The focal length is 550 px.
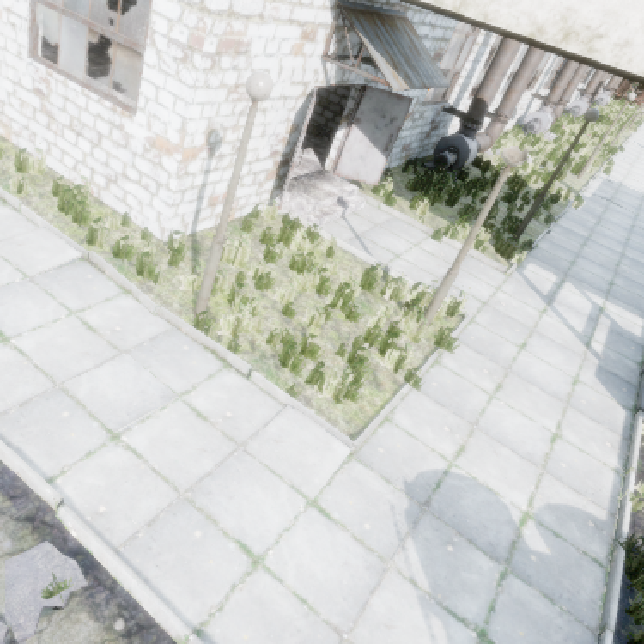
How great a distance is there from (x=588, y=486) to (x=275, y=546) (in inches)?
188

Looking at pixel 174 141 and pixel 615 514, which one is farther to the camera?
pixel 174 141

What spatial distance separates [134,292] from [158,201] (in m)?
2.13

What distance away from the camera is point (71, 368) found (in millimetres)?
6286

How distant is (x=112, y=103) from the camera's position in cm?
895

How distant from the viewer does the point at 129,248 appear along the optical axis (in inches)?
333

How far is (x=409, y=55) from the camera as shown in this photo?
38.0 ft

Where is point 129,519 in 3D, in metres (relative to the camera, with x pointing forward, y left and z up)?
(5.04, 1.87, -1.91)

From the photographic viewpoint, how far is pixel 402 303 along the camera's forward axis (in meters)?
10.6

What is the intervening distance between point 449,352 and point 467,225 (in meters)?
5.48

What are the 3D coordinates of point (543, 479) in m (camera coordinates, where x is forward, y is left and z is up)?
(7.79, -2.86, -2.11)

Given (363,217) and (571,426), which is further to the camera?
(363,217)

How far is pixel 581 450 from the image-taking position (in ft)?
28.4

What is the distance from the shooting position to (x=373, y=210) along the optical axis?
1405 centimetres

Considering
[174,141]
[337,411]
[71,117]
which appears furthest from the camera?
[71,117]

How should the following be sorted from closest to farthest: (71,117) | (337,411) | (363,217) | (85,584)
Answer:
(85,584), (337,411), (71,117), (363,217)

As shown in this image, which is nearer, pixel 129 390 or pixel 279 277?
pixel 129 390

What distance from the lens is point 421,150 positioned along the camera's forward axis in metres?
19.3

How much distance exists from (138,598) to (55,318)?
395cm

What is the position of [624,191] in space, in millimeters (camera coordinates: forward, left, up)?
(25455, -12446, 5466)

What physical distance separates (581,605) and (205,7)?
8.66m

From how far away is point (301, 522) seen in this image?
18.9 feet

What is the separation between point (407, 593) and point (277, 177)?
8.57 meters
